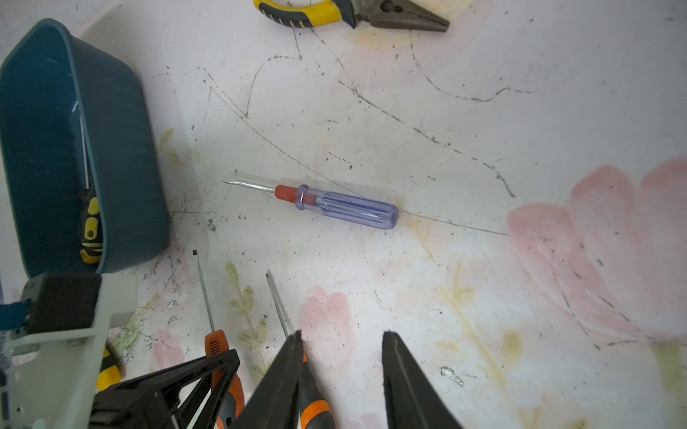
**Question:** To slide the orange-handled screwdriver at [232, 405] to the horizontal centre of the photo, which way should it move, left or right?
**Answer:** right

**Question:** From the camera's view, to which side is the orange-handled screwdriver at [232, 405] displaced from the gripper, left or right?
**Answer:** left

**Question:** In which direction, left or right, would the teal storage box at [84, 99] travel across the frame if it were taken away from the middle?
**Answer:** left

